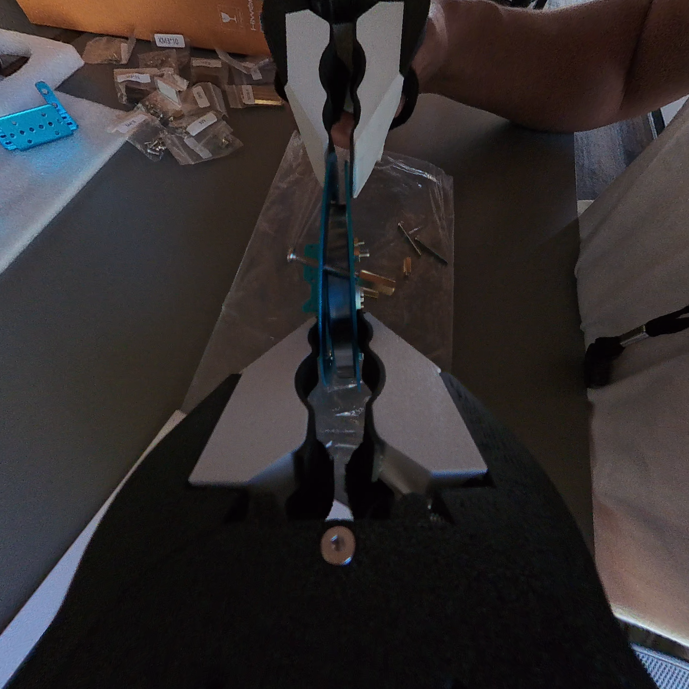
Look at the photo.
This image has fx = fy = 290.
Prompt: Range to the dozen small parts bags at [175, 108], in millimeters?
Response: 280

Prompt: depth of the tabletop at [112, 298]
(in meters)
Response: 0.207

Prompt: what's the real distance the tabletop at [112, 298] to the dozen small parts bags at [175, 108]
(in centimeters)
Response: 20.8

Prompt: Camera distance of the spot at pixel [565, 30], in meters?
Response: 0.272

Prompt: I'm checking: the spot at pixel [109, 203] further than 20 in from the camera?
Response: No

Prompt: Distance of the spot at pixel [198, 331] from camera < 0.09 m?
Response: No

